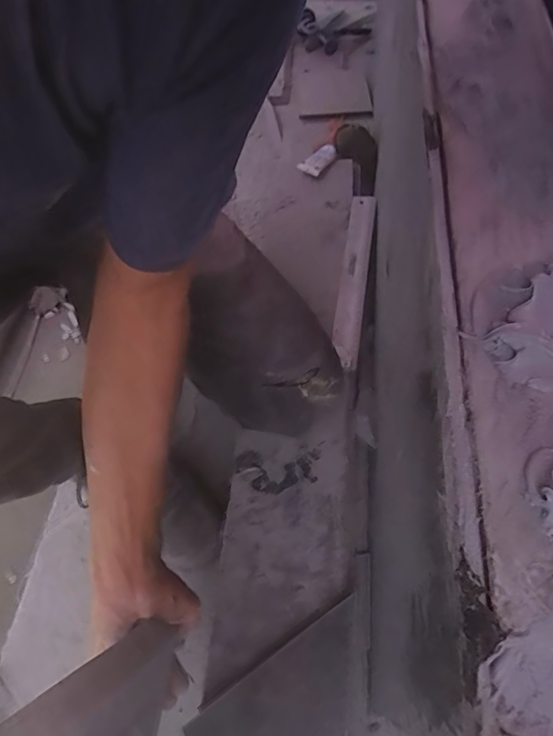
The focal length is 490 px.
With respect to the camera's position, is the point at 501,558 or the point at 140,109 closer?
the point at 140,109

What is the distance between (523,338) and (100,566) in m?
0.38

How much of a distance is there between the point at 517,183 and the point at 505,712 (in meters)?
0.37

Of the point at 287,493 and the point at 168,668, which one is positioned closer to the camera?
the point at 168,668

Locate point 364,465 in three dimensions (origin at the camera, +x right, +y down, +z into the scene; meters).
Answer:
(0.117, 0.129, 0.646)

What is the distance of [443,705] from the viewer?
0.25m

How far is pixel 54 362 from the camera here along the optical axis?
179.1 cm

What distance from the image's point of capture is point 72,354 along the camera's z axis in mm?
1827

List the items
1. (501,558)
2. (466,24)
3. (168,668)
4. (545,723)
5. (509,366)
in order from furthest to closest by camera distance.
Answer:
1. (466,24)
2. (168,668)
3. (509,366)
4. (501,558)
5. (545,723)

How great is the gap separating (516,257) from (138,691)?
0.45 m

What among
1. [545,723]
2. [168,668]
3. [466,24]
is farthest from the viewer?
[466,24]

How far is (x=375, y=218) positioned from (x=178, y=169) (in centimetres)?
62.5

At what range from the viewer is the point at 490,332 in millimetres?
316

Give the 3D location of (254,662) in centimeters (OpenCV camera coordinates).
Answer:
(-2.3, 30.4, 50.4)

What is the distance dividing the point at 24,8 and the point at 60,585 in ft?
2.14

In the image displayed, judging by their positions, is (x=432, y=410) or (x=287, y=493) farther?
(x=287, y=493)

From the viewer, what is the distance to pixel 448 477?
27.0 centimetres

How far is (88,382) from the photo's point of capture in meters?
0.41

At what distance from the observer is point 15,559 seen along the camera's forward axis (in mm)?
1420

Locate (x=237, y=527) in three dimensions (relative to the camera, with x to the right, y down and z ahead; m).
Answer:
(-0.047, 0.193, 0.589)

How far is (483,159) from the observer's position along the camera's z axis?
1.412ft

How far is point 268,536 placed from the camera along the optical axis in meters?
0.57

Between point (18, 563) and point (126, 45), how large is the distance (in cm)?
155.4
